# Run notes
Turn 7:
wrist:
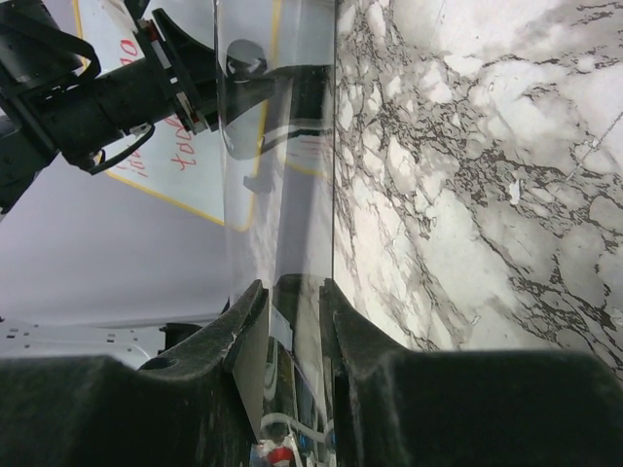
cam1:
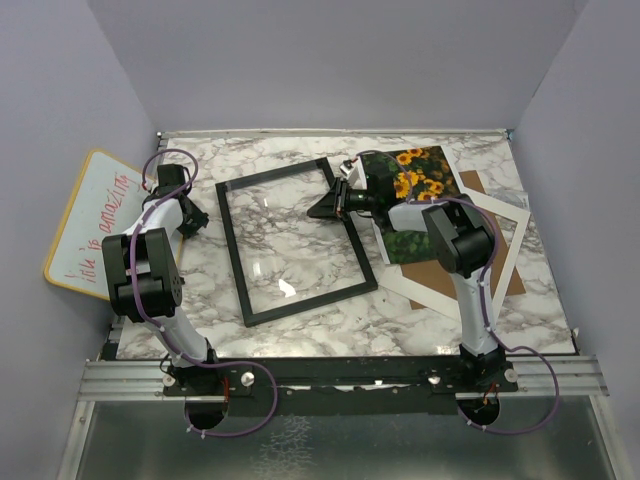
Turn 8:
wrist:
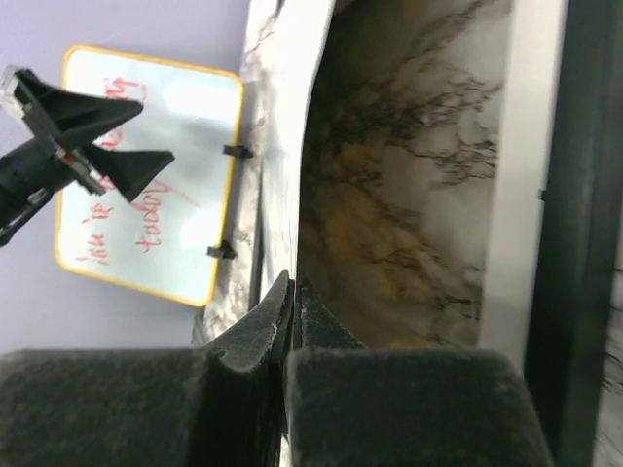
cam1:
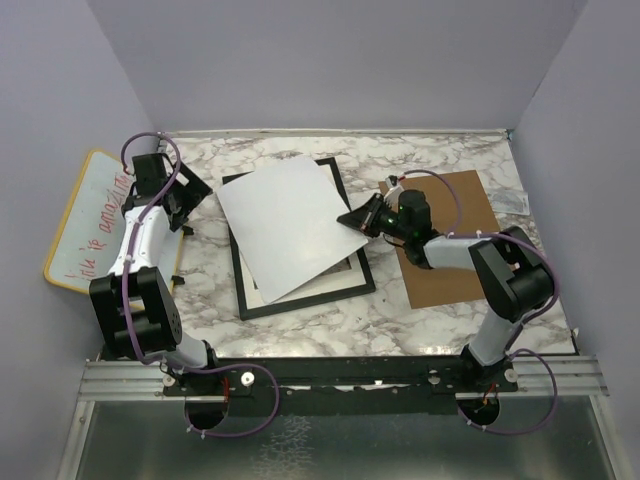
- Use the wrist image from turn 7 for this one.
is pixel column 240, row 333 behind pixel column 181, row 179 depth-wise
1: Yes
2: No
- 2
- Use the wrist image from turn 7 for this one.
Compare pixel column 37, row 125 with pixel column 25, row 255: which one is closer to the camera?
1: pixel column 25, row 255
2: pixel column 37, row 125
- 2
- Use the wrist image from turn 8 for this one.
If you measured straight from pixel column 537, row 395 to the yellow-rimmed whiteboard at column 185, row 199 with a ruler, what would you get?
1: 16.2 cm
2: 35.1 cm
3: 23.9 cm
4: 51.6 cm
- 4
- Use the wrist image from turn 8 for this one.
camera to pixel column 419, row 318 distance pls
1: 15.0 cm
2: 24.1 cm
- 2
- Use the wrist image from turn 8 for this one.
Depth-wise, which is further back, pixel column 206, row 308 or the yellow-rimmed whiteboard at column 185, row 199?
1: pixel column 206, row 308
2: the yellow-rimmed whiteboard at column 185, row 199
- 1
